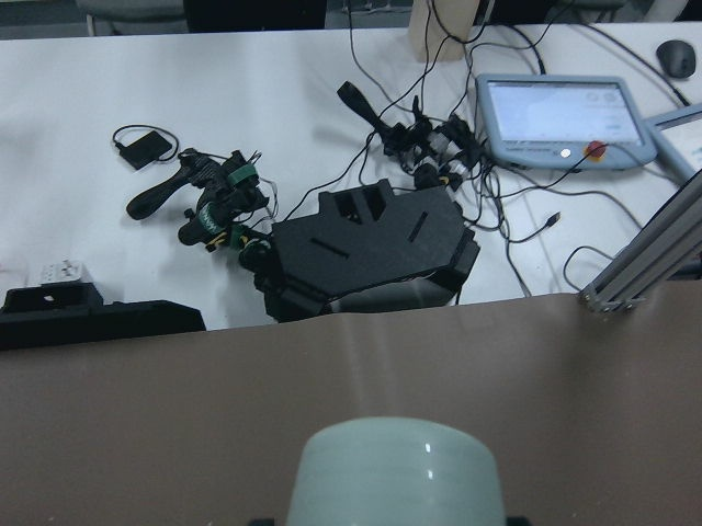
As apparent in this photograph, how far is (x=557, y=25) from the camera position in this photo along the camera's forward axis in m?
1.124

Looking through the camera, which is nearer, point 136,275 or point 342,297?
point 342,297

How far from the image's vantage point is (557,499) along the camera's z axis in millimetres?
523

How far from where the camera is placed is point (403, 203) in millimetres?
683

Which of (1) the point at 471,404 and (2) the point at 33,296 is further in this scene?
(2) the point at 33,296

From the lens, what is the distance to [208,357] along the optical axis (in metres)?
0.570

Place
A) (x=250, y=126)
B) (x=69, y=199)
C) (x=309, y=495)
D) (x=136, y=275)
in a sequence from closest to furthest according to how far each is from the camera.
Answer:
(x=309, y=495)
(x=136, y=275)
(x=69, y=199)
(x=250, y=126)

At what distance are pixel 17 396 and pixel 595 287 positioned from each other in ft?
2.171

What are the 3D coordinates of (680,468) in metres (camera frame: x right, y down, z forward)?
(0.357, 0.220, 0.550)

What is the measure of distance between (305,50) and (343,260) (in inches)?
23.06

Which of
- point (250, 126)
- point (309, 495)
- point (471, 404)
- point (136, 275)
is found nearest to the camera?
point (309, 495)

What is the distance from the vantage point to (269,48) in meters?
1.017

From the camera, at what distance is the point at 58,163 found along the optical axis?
833 millimetres

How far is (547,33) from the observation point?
1.107 metres

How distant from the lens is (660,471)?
546 millimetres

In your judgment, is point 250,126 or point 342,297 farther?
point 250,126

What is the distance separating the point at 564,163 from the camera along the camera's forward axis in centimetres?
87.8

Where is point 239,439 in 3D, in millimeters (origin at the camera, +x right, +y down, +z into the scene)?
(-116, 180, 527)

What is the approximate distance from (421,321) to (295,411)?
0.183 m

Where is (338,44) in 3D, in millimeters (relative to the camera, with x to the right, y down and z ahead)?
(-27, -452, 1038)

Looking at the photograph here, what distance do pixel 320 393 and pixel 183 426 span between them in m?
0.146

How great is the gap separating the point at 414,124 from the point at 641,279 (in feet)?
1.438

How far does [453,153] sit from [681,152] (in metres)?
0.424
